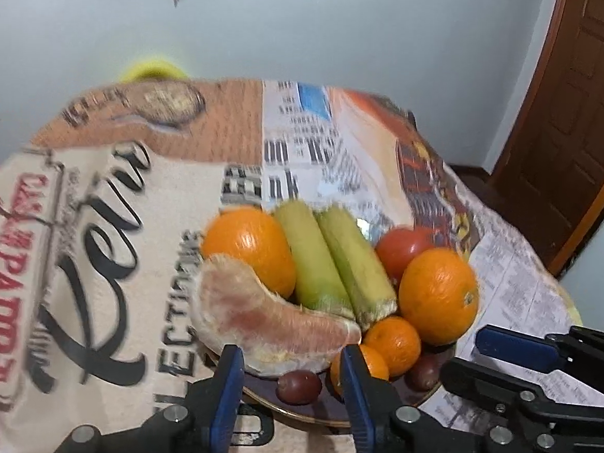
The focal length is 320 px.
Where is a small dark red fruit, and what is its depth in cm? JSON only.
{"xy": [299, 386], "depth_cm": 16.1}
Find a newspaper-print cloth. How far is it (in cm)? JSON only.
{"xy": [44, 318], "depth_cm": 15.9}
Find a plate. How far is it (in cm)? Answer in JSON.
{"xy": [328, 409], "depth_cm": 16.2}
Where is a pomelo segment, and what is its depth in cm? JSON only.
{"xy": [282, 337], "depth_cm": 17.0}
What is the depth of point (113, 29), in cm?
73.7
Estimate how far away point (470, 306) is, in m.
0.184
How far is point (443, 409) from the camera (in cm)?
18.6
